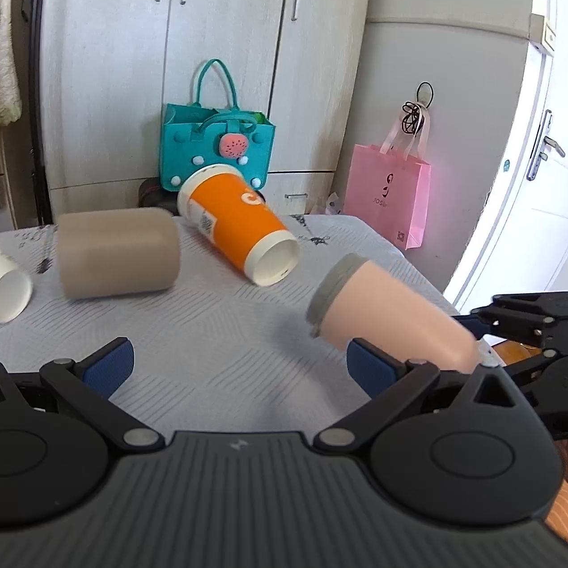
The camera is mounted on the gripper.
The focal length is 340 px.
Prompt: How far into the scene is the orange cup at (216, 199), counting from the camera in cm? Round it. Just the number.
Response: 34

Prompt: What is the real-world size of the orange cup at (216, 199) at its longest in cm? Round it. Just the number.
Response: 15

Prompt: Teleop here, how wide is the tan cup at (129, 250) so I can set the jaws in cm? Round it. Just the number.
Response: 7

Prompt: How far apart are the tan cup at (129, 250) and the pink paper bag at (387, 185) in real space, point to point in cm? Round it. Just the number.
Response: 88

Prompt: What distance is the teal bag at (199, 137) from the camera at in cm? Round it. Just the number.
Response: 77

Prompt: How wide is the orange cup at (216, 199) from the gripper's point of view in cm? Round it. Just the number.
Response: 7

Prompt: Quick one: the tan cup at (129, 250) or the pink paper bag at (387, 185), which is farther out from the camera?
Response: pink paper bag

